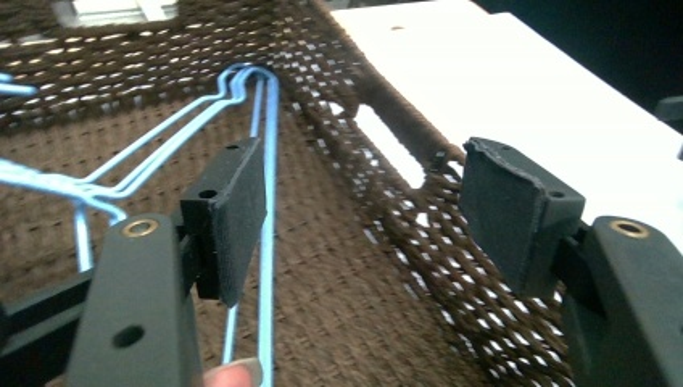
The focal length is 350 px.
(1) Distance of the basket wall @ (387, 162) from camera < 30 centimetres? Reply YES or NO.
Solution: YES
(2) Find which of the point at (239, 137) and the point at (603, 178) lies farther from the camera. Reply in plain English.
Solution: The point at (603, 178) is deeper.
(3) I need to know: is the point at (376, 295) over 55 centimetres from the camera? Reply YES or NO.
Solution: NO
(4) Check whether the distance from the camera to the point at (608, 118) exceeds 88 centimetres. Reply YES or NO.
Solution: NO
(5) In this picture, how far from the camera is the point at (353, 313)? Reply in plain English.
Solution: Roughly 24.4 centimetres.
(6) Give me the range from the camera to the point at (97, 42). Reply in plain English.
Solution: Estimated at 26.8 centimetres.
(7) Length of the straight line joining the point at (321, 228) and the basket wall @ (387, 162)? Reply in plain English.
Solution: 7.4 centimetres
